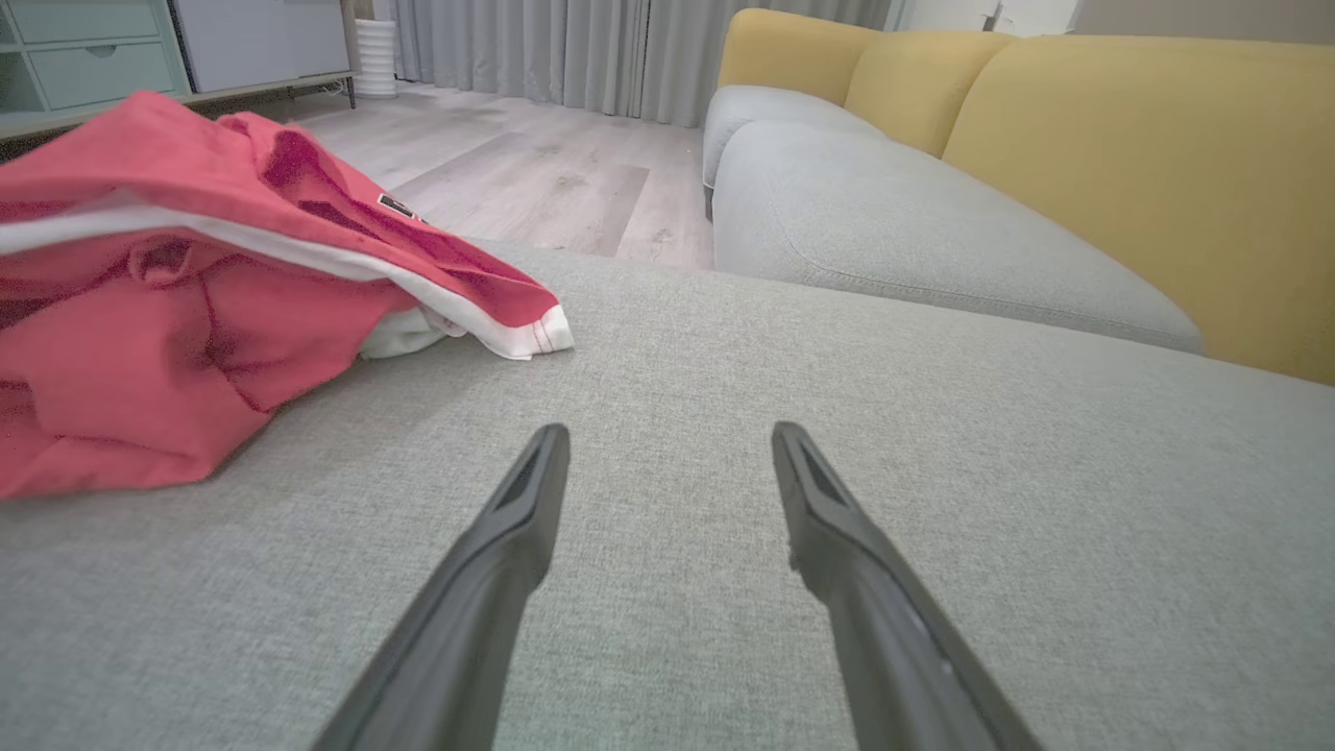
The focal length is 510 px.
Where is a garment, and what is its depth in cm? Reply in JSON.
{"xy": [189, 314], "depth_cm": 16.9}
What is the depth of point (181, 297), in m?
0.169
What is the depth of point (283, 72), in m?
1.912
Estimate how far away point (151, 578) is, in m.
0.145
